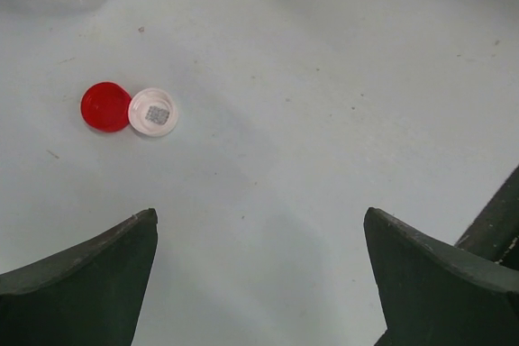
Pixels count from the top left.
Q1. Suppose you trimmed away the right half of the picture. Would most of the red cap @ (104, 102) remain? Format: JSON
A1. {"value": "yes"}

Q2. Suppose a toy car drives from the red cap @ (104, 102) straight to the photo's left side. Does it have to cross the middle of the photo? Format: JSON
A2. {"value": "no"}

